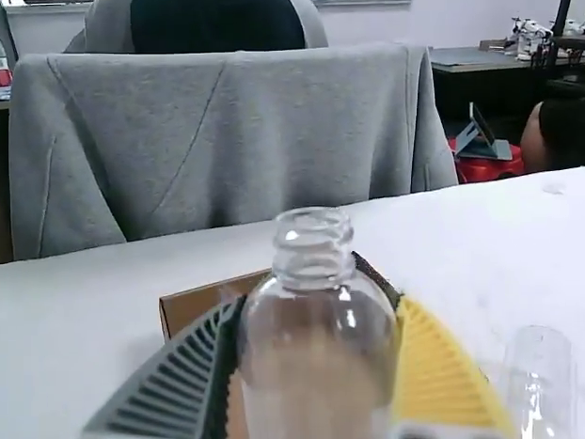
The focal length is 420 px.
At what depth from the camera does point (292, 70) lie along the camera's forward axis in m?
0.526

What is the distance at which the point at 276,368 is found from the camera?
0.342ft

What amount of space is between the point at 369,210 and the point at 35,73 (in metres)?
0.435

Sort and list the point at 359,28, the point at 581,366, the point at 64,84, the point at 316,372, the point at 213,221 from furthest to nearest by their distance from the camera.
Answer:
the point at 359,28 → the point at 213,221 → the point at 64,84 → the point at 581,366 → the point at 316,372

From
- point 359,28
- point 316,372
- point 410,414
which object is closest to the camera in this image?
point 410,414

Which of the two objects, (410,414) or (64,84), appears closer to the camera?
(410,414)

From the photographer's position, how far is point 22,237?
1.775 feet

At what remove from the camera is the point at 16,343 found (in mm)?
378

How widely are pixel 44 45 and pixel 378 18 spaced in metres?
1.856

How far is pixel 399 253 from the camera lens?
1.628 ft

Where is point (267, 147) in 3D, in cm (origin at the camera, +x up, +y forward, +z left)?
(9.4, 55.2, 3.2)

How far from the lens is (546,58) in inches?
72.78

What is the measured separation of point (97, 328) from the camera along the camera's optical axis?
39.0 cm

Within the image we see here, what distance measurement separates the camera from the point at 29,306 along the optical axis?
42.7 cm

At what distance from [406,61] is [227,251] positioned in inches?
13.77

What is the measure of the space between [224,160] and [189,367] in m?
0.474

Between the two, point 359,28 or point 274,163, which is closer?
point 274,163

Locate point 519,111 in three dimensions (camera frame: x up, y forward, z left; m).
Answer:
(0.519, 2.039, -1.090)

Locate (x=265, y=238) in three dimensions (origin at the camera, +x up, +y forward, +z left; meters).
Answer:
(-0.024, 0.530, 0.034)

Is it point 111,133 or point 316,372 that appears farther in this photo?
point 111,133

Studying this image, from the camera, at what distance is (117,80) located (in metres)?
0.479

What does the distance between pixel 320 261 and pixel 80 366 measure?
321mm

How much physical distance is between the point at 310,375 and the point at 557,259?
0.452 meters
